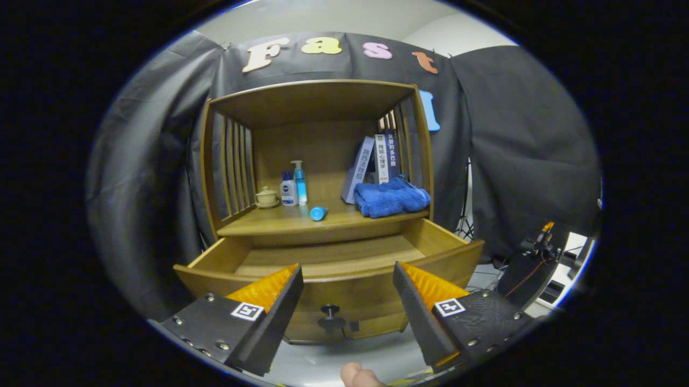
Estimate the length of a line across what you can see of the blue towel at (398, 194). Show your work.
Real size ≈ 18.1 cm
Endpoints: (355, 201), (425, 191)
Apparent size = sqrt((425 - 355)^2 + (201 - 191)^2) = 71 px
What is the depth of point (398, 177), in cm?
53.2
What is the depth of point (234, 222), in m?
0.41
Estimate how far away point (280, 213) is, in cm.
50.1
